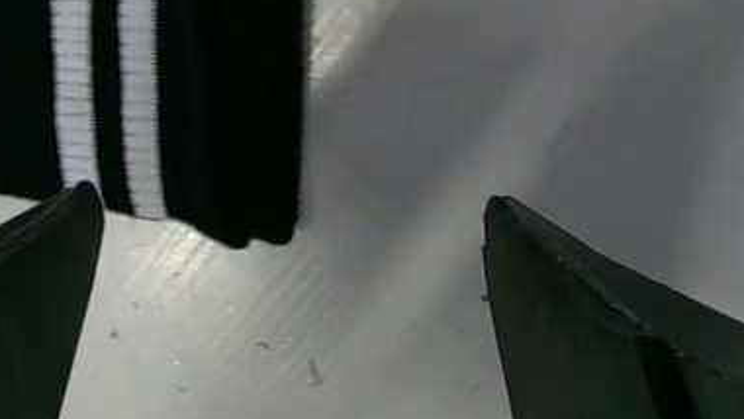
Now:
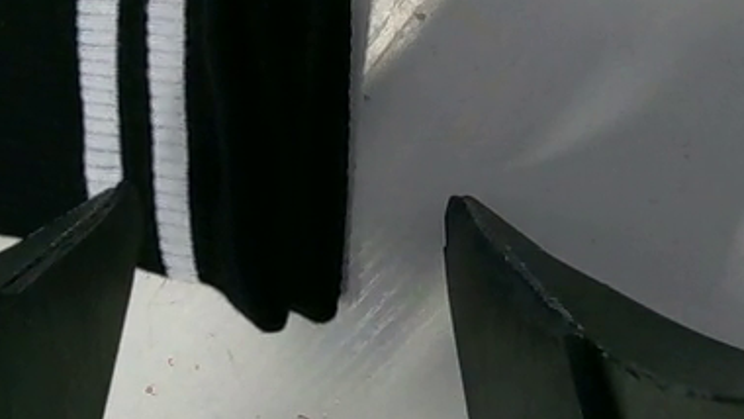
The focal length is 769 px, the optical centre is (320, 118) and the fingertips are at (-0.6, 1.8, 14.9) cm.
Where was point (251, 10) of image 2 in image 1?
out of view
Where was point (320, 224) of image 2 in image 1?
[280, 153]
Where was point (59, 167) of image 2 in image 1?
[30, 118]
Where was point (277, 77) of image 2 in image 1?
[242, 19]
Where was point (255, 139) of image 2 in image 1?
[223, 75]
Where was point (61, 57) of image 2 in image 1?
[33, 14]
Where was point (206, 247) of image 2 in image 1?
[174, 182]
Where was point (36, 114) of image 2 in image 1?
[7, 69]
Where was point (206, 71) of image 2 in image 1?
[177, 18]
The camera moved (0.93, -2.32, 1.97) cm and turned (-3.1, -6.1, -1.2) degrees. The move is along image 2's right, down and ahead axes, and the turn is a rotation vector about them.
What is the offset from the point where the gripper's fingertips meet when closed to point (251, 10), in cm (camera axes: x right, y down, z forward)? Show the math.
In image 1: out of view, so can't triangulate
Estimated depth: about 14.4 cm
Right of the camera = (x - centre x) * depth / focal length = (251 - 320) * 14.4 / 769 = -1.3 cm
Down from the camera = (y - centre y) * depth / focal length = (10 - 118) * 14.4 / 769 = -2.0 cm
From the fingertips = (right, down, depth) - fingertips = (-1.3, -2.0, 14.4) - (-0.6, 1.8, 14.9) = (-0.7, -3.8, -0.5) cm
Between the fingers? no
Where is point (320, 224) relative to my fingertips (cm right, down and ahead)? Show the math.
In image 1: (280, 153)
Lens distortion: small
Without the rotation = (280, 153) rotated by (3.1, 6.1, 1.2) degrees = (362, 111)
Disparity in y = 111 - 224 = -113 px
Pixels from centre = 111 - 118 = -7 px
Depth = (focal length * move down - pixels from centre * move ahead) / disparity = (769 * (-2.32) - (-7) * 1.97) / (-113) = (-1784.08 - (-13.79)) / (-113) = -1770.29 / (-113) = 15.7 cm
Right of the camera = (x - centre x) * depth / focal length = (320 - 320) * 15.7 / 769 = 0.0 cm
Down from the camera = (y - centre y) * depth / focal length = (224 - 118) * 15.7 / 769 = 2.2 cm
From the fingertips = (right, down, depth) - fingertips = (0.0, 2.2, 15.7) - (-0.6, 1.8, 14.9) = (0.6, 0.4, 0.8) cm
Between the fingers? yes
